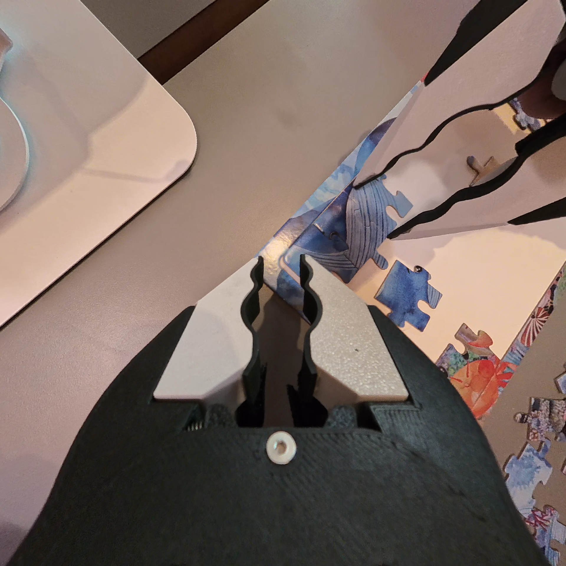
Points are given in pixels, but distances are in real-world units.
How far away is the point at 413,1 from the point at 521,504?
1.347 ft

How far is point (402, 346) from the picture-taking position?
0.252 ft

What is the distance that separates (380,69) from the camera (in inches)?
7.13

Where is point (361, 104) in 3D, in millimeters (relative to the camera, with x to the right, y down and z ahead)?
(58, -133, 177)

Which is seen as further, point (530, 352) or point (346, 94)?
point (530, 352)

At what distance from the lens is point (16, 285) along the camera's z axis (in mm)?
127

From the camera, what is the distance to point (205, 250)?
0.151 meters

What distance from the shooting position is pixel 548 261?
0.676ft

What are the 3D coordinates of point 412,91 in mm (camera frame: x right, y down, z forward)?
(101, -150, 186)

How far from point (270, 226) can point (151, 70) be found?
0.120 m

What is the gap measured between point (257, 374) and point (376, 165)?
0.446 feet

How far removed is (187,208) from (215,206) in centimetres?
1.8

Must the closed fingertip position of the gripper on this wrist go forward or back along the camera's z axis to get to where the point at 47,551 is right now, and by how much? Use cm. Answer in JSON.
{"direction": "back", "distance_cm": 11.2}

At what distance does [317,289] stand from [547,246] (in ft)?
0.794

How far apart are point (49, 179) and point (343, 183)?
0.178m

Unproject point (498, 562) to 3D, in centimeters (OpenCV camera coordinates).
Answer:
(3.3, 4.3, 3.6)

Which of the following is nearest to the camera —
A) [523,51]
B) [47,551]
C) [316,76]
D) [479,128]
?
[47,551]

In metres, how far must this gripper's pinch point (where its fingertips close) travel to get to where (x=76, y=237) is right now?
0.118

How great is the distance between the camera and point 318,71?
17.1cm

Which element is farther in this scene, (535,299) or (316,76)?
(535,299)

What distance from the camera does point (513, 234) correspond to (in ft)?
0.656

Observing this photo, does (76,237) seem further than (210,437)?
Yes

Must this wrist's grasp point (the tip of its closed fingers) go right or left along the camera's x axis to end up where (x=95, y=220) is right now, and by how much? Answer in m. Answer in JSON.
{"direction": "left", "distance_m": 0.107}

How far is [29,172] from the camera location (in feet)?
0.427

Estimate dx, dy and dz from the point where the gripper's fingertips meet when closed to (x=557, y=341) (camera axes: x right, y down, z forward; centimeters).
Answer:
(23.7, 6.6, 5.3)

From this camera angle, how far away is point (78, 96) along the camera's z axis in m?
0.137

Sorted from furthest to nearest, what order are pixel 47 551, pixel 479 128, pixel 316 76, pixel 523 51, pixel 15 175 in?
pixel 479 128 → pixel 316 76 → pixel 15 175 → pixel 523 51 → pixel 47 551
